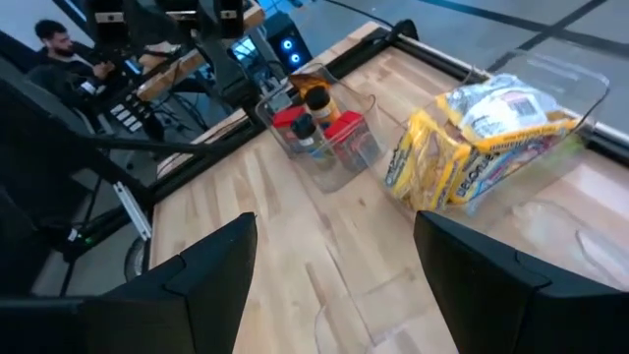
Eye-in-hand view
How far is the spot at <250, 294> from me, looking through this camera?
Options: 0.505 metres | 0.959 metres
0.505 metres
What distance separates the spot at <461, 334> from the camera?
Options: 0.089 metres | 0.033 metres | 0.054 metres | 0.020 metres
0.089 metres
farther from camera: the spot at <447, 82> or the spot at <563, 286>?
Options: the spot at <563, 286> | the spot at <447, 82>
the spot at <447, 82>
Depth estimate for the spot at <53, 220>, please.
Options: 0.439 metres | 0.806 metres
0.806 metres
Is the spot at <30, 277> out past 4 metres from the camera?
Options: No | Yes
No
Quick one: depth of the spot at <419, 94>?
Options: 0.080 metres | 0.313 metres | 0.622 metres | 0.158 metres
0.622 metres
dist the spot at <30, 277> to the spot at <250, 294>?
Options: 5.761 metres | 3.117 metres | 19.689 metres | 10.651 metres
3.117 metres
